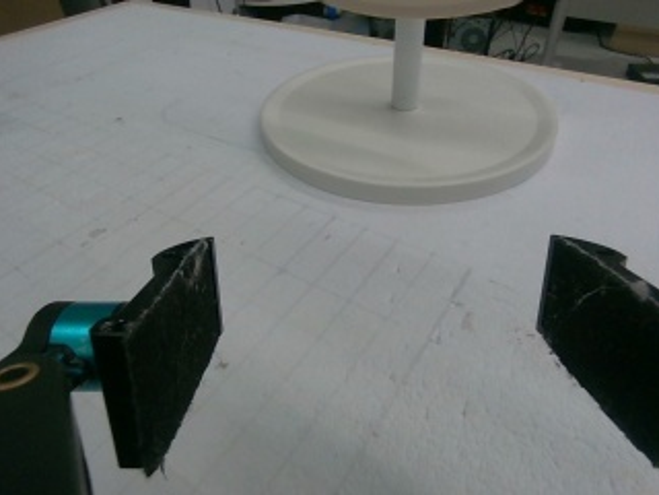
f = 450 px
How far would I have to move to get from pixel (495,430) to pixel (15,184) in a straight line? [centimeters] Format: JSON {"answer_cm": 31.1}
What is the Euclidean distance between pixel (456,467) and pixel (542,124)? [centimeters] Format: JSON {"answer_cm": 23.5}
Please verify whether the lens is less than 70 cm from pixel (209,153). Format: JSON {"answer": true}
depth of pixel (15,184)
[centimeters] Format: JSON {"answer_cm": 28.9}
How far back from the lens is pixel (299,399)? [centimeters] Format: JSON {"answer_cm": 16.8}
How far from pixel (299,399) is pixel (627,444)? [centimeters] Format: JSON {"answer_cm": 11.4}
I'd like the distance from the camera to pixel (456,467). [centimeters] Format: JSON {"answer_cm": 14.7}
how far behind pixel (627,444), depth-wise, is pixel (542,124)? [centimeters] Format: JSON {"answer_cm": 14.4}
